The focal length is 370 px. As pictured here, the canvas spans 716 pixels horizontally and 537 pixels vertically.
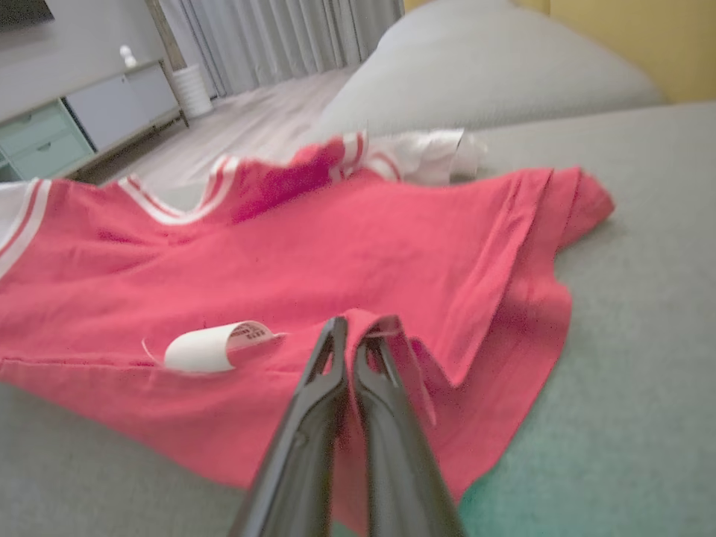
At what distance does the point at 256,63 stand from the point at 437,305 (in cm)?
407.1

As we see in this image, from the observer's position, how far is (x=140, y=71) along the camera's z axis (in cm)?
249.6

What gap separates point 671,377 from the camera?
0.137 meters

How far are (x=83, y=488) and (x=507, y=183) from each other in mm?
261

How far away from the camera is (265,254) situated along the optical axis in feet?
0.679

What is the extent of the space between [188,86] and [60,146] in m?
1.375

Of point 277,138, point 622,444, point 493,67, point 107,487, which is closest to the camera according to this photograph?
point 622,444

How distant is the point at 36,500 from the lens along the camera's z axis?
15.9cm

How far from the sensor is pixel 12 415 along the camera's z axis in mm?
204

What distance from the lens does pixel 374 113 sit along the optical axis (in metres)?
0.615

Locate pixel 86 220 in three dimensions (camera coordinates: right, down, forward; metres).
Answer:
(-0.215, -0.038, 0.284)

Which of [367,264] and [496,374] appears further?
[367,264]

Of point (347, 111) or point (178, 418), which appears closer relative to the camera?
point (178, 418)

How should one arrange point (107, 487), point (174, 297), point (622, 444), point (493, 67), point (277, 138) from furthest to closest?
point (277, 138) > point (493, 67) > point (174, 297) > point (107, 487) > point (622, 444)

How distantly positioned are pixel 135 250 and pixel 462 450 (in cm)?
23.9

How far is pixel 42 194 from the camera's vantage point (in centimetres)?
28.3

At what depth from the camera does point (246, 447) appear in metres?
0.129

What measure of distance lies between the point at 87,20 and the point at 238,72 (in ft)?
4.410

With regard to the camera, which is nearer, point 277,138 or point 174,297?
point 174,297

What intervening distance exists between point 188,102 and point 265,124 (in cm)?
116.1

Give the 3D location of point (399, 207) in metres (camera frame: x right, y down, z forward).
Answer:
(0.022, -0.032, 0.197)

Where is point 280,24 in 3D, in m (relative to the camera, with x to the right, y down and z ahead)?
(-0.694, -2.163, 3.373)

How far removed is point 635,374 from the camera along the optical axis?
5.55 inches
